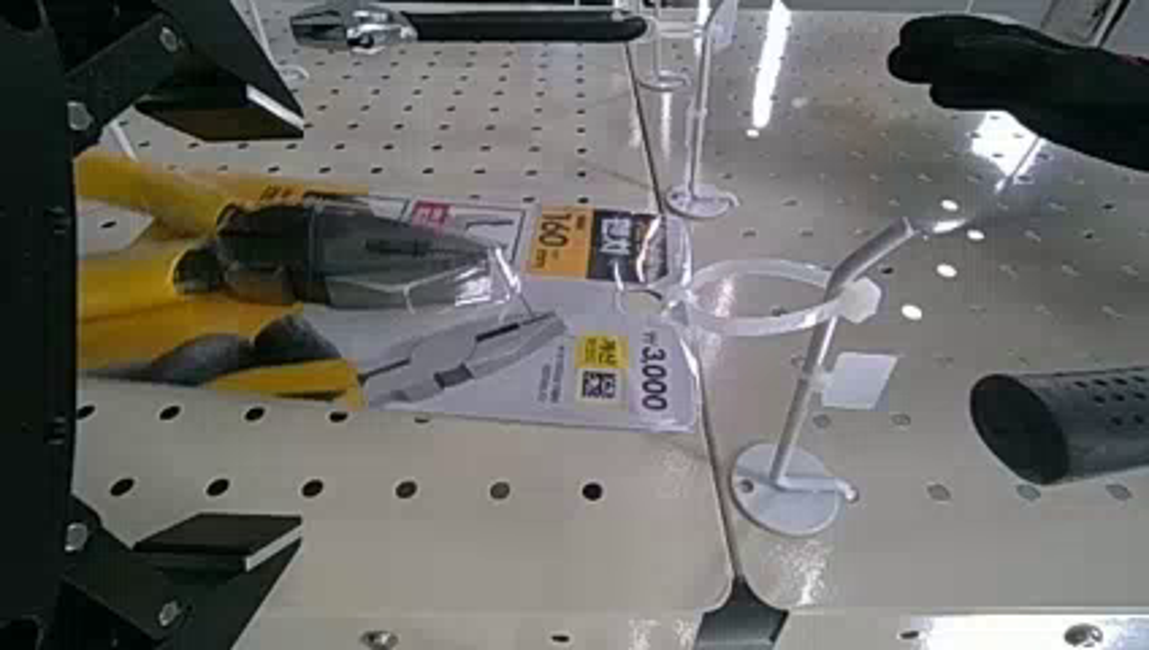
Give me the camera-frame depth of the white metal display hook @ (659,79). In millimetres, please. about 438 mm
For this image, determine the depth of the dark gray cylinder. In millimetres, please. about 112 mm
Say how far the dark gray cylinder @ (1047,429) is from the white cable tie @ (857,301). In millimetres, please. about 42 mm
